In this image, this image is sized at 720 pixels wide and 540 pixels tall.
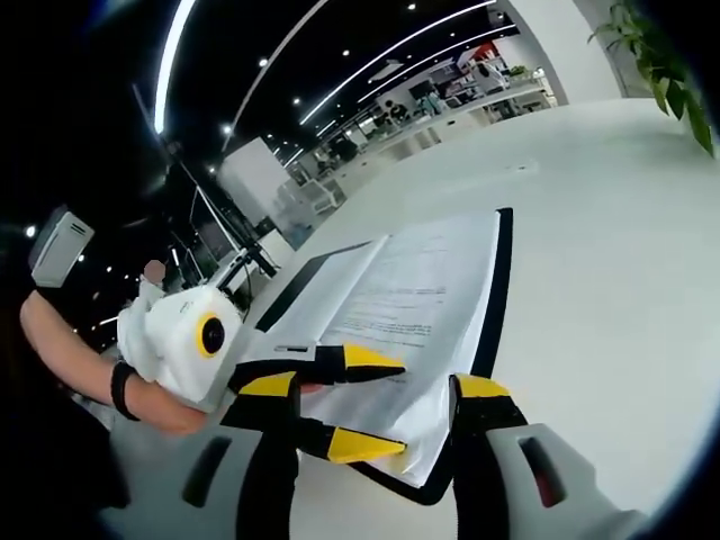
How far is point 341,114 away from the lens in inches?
176.18

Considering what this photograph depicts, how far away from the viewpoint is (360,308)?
0.912 feet

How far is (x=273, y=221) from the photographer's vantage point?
4075 mm

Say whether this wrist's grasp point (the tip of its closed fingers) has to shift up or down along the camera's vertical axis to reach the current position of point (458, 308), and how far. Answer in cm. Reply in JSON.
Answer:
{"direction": "up", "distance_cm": 3.3}

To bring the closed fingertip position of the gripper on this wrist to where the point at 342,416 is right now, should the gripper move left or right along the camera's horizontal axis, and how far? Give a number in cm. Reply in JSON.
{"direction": "left", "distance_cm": 2.5}

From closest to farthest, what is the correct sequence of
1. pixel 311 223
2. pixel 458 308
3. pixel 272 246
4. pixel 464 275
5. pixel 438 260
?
1. pixel 458 308
2. pixel 464 275
3. pixel 438 260
4. pixel 272 246
5. pixel 311 223

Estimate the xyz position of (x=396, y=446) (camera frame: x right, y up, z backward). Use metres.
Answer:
(0.017, -0.106, -0.119)

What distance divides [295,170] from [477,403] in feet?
17.468

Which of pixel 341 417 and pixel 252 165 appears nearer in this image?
pixel 341 417

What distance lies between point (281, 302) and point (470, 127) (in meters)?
2.222

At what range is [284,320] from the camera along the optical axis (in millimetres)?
403

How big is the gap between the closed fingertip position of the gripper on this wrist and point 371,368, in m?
0.043

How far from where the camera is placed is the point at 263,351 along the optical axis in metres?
0.163

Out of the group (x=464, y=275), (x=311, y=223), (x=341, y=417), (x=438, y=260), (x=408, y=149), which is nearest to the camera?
(x=341, y=417)

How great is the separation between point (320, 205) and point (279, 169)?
6.096 ft

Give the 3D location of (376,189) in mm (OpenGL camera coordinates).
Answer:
(27, 303, -807)

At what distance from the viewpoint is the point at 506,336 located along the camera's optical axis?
150mm

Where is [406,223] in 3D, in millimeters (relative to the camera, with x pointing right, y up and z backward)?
(68, 93, -416)

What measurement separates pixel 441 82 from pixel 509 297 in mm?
5175

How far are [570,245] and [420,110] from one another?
583.1 centimetres

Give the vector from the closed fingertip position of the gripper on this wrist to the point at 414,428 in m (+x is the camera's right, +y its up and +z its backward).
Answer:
(0.025, -0.037, -0.003)

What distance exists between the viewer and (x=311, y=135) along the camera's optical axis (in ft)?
14.959

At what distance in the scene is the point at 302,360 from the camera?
163mm

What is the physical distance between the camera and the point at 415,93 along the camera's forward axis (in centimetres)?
429.8

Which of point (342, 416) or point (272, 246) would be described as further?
point (272, 246)

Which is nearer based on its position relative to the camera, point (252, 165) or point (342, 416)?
point (342, 416)

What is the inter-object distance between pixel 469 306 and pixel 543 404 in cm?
10.4
